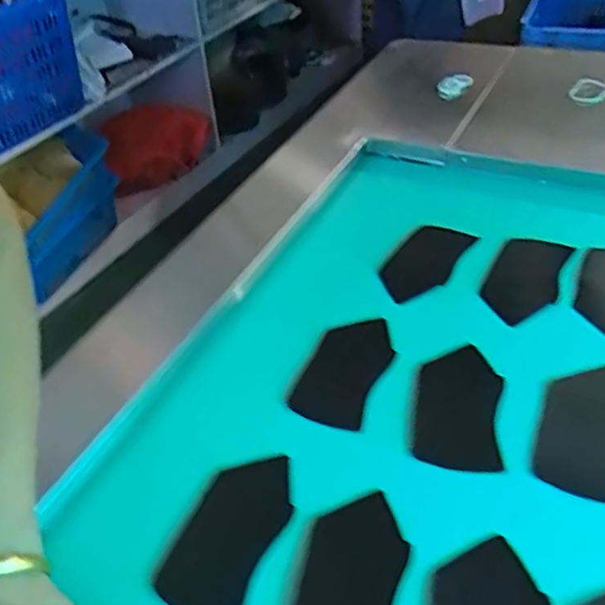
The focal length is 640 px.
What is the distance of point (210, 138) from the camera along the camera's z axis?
2.197 meters

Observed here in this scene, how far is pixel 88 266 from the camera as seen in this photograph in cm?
206.7

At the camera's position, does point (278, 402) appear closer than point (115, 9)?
Yes

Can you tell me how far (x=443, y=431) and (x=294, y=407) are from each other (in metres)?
0.123

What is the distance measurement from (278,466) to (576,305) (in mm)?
325

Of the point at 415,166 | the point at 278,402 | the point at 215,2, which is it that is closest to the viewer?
the point at 278,402

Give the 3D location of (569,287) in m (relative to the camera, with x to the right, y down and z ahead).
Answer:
(0.255, -0.014, 0.622)

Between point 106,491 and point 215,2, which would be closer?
point 106,491

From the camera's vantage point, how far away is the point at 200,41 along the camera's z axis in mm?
2150

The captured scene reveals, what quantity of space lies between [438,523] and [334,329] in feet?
0.697

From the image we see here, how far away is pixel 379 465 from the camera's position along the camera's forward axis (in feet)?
1.598

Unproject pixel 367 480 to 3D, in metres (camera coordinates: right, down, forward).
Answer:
(0.048, 0.134, 0.477)

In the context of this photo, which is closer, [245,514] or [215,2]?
[245,514]

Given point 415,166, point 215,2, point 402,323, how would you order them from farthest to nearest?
1. point 215,2
2. point 415,166
3. point 402,323

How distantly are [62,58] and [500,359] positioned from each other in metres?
1.513

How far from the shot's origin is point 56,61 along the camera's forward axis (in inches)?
64.59

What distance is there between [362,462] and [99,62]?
1.908 m

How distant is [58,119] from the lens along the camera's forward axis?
1.647 metres

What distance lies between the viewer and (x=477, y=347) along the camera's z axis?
58.4cm

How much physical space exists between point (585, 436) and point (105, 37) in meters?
1.980

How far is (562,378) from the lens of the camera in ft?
1.811

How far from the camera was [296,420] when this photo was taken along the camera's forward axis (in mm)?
524

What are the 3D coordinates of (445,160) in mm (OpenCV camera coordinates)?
(177, -176, 804)
